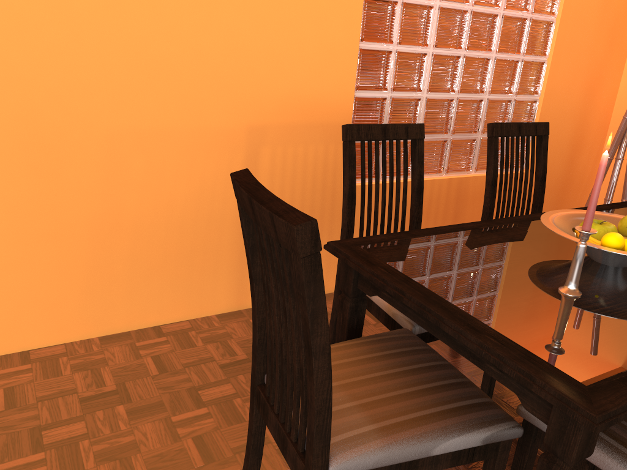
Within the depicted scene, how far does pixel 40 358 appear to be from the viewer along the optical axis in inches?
67.7

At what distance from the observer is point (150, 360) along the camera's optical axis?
1.76 m

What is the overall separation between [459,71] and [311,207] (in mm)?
864

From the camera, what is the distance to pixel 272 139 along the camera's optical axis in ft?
6.37

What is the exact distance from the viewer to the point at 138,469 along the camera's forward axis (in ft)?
4.34

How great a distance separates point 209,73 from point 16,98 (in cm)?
57

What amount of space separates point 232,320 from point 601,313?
1336 millimetres

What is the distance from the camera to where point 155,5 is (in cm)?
161

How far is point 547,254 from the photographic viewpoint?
1.29m

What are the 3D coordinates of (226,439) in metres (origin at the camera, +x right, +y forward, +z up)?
(-0.23, 1.44, -0.54)

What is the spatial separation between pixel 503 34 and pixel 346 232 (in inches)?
53.9

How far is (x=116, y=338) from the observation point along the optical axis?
1.86 metres

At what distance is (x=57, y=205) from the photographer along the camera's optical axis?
1654 millimetres

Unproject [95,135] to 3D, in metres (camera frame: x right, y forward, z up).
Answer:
(-0.66, 1.64, 0.30)

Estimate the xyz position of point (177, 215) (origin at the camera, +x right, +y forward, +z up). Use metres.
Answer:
(-0.47, 1.86, 0.07)

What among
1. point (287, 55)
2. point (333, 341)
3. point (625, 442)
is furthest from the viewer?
point (287, 55)

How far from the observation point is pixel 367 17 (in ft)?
6.52

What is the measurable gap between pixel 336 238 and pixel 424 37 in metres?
0.87

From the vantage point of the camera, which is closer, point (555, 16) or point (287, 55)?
point (287, 55)

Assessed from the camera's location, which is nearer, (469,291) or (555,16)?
(469,291)

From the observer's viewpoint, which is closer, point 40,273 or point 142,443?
point 142,443

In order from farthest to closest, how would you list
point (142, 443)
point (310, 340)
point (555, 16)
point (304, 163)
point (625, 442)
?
point (555, 16) → point (304, 163) → point (142, 443) → point (625, 442) → point (310, 340)

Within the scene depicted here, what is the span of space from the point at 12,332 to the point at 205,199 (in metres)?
0.74
